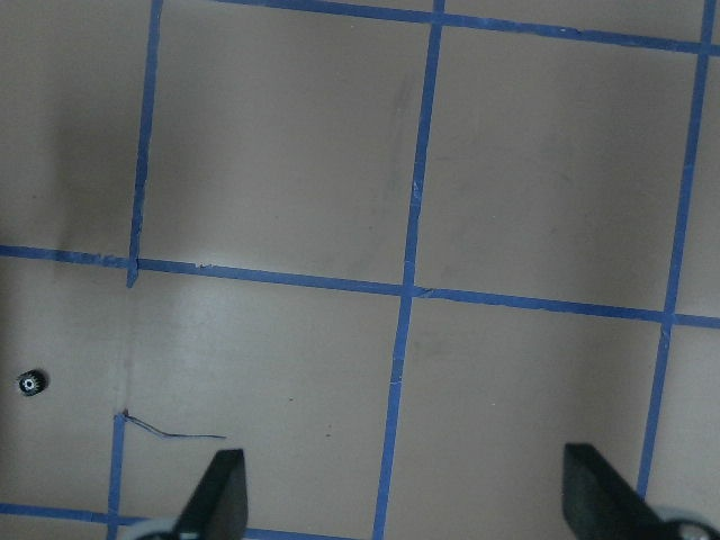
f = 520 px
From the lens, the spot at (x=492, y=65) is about 458 millimetres away.
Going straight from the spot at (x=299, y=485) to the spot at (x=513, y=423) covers 205 millimetres.
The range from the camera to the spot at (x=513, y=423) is 480 millimetres.
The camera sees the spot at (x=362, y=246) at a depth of 468 millimetres.
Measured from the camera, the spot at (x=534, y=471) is 484 millimetres away.
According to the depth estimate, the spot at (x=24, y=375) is 466 millimetres from the camera.
